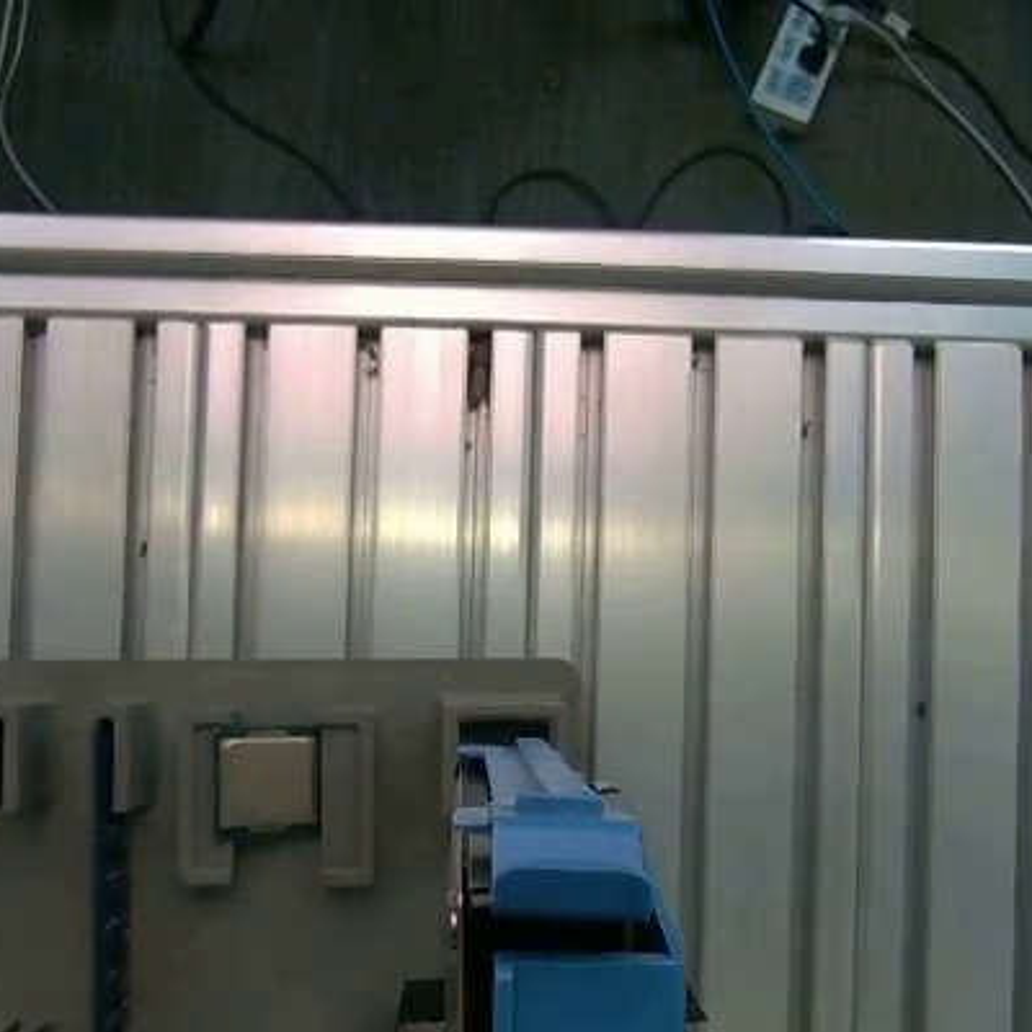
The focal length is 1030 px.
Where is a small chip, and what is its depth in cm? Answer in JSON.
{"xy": [267, 777], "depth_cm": 34.3}
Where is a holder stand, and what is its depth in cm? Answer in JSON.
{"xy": [68, 981], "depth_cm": 34.9}
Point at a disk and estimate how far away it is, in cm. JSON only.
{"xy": [568, 992], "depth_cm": 11.1}
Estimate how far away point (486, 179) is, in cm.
122.3
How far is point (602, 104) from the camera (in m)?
1.22
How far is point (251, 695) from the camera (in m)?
0.35
